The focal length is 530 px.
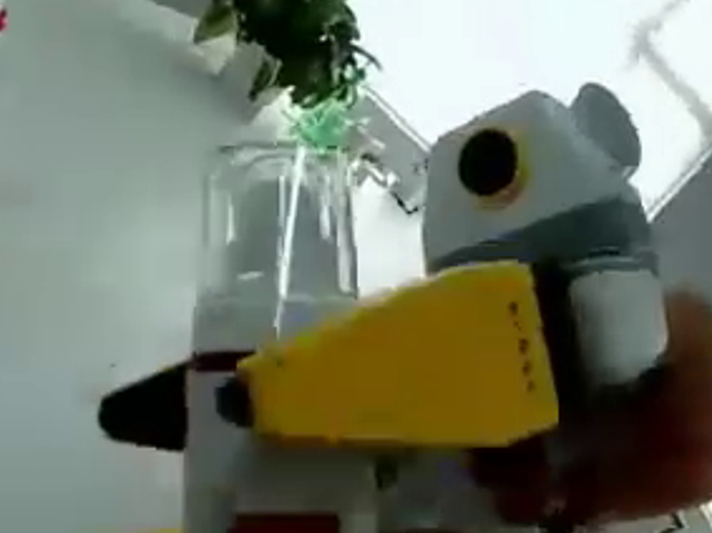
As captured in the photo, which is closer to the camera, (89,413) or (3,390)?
(3,390)

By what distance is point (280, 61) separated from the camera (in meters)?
1.01

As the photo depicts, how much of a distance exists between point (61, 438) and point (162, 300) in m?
0.18

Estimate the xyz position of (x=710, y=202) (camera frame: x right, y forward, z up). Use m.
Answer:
(1.720, 2.127, 0.318)

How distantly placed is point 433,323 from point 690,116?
271.3cm

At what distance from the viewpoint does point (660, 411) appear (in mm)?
146

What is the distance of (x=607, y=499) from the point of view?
6.14 inches

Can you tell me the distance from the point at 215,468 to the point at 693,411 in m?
0.15

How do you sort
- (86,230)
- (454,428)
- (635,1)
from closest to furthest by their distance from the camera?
(454,428), (86,230), (635,1)

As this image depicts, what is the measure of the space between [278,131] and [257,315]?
1.14m

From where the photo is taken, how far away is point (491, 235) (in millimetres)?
166

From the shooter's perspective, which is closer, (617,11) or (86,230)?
(86,230)

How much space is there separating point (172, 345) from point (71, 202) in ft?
0.52

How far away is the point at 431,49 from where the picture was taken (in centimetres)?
237.9

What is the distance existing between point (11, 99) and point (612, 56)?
2487 millimetres

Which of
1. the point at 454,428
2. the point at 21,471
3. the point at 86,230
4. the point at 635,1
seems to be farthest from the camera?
the point at 635,1

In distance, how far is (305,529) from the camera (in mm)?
64

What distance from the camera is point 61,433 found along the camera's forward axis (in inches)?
9.85

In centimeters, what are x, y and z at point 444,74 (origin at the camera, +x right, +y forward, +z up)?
(43.4, 238.7, 90.8)

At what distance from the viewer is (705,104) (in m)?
2.08

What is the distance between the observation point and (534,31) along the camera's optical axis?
2.25 m

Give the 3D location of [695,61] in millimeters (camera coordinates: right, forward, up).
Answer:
(1688, 2063, 994)

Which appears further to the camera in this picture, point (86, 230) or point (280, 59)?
point (280, 59)
